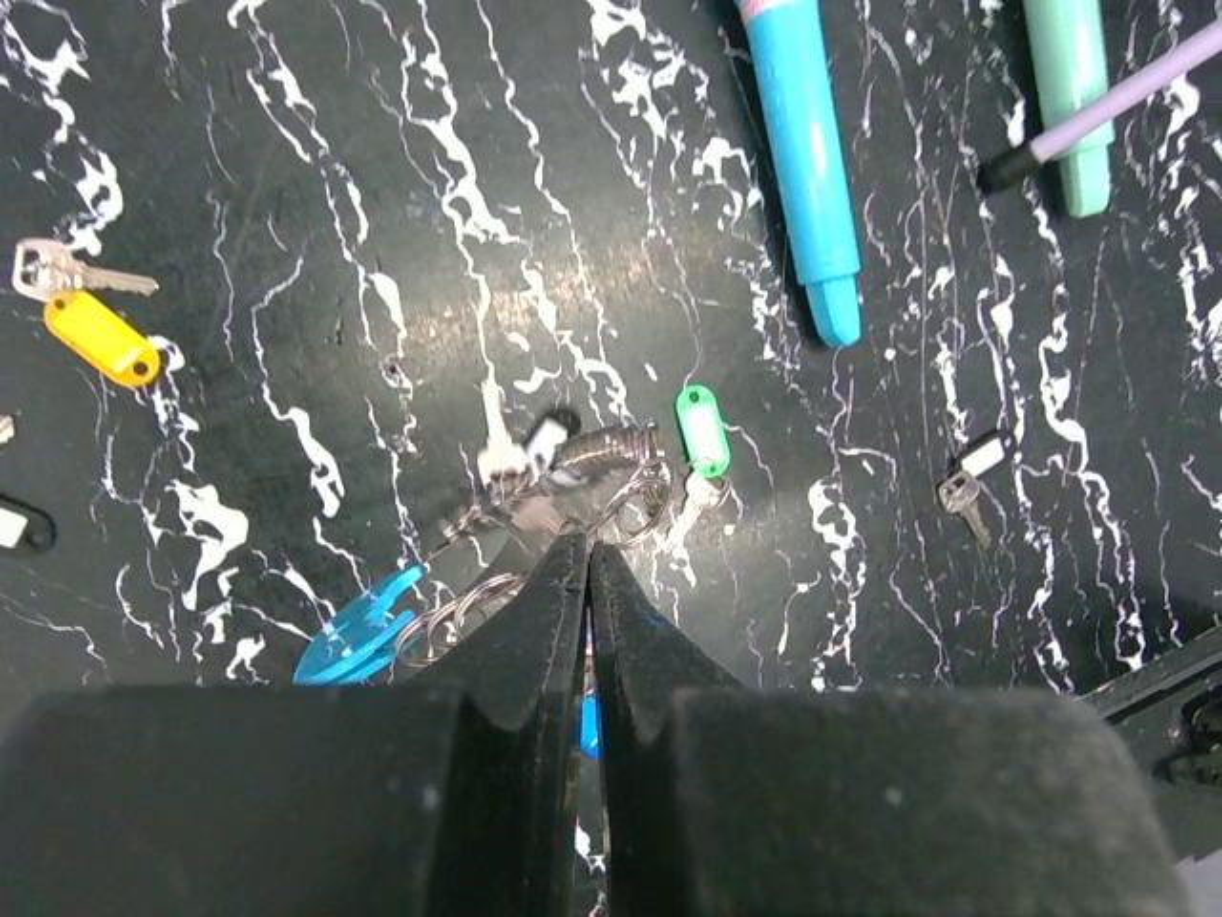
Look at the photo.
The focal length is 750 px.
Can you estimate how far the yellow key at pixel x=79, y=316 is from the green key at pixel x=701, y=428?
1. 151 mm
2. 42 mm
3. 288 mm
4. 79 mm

3

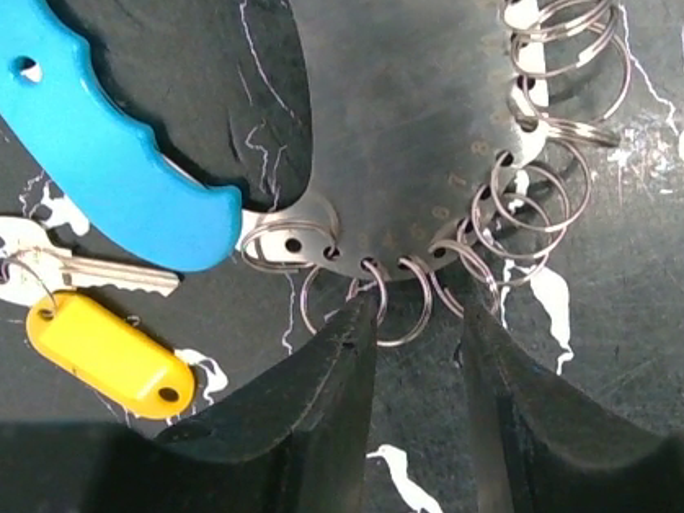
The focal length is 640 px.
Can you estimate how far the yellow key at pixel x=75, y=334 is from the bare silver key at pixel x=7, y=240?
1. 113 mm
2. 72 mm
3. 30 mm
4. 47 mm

3

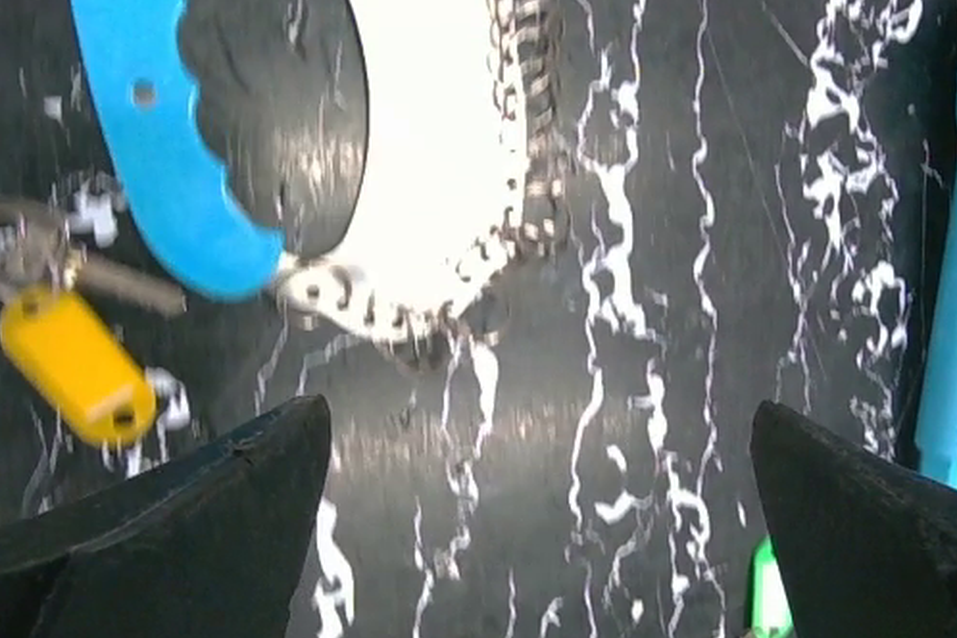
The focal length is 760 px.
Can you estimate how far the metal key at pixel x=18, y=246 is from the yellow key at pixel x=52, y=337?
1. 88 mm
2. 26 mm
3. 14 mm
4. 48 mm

2

